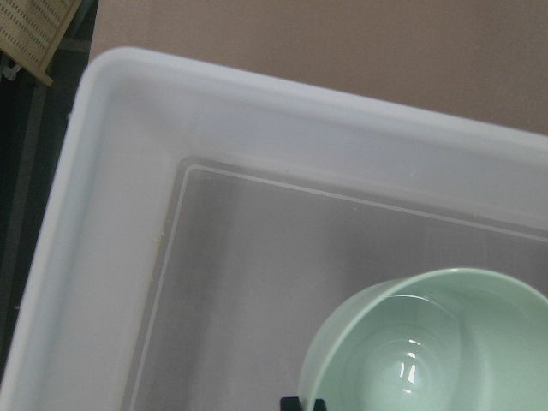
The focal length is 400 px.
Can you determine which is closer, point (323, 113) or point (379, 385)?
point (323, 113)

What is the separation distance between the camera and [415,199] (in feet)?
0.754

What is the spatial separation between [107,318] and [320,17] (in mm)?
206

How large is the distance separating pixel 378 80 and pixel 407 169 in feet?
0.268

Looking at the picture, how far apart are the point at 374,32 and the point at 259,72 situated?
0.075 m

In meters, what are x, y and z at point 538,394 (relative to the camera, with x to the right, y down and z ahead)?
(0.123, 0.087, 0.184)

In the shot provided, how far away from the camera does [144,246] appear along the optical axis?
0.694 feet

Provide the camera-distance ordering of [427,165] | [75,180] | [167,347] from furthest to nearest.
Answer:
[167,347]
[427,165]
[75,180]

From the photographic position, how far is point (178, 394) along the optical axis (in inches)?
8.51

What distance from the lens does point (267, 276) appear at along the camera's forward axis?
0.224 meters

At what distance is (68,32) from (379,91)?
114.7 centimetres

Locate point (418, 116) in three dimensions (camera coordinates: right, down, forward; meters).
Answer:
(0.047, -0.030, 0.130)

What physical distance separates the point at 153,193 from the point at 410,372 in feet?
0.556

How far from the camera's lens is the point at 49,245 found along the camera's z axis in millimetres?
120

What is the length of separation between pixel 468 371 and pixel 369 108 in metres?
0.162

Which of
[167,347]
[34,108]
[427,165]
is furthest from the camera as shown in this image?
[34,108]

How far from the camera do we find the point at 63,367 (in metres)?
0.144

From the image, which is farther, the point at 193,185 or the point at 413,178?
the point at 193,185

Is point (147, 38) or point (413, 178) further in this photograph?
point (147, 38)

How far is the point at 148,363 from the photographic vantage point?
0.218m

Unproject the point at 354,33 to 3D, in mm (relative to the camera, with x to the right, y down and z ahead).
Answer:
(49, -106, 243)

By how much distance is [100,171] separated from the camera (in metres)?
0.142

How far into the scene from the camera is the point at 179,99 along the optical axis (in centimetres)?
14.9
